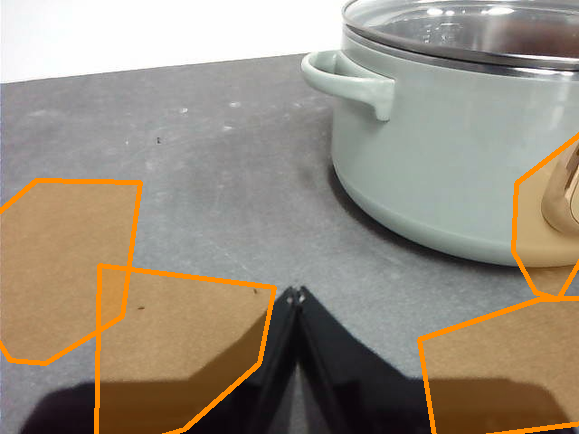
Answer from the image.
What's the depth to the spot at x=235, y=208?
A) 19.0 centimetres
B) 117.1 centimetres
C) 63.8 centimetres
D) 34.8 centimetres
D
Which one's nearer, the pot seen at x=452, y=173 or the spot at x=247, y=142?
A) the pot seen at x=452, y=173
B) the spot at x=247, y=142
A
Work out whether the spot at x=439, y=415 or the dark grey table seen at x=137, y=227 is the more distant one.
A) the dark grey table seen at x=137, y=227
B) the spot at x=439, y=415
A
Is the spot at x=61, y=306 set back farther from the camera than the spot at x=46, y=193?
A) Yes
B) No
B
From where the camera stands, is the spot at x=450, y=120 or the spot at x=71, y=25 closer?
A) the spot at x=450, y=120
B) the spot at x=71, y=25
A
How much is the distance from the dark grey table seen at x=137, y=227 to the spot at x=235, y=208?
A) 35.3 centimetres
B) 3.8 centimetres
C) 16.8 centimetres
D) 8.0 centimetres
D
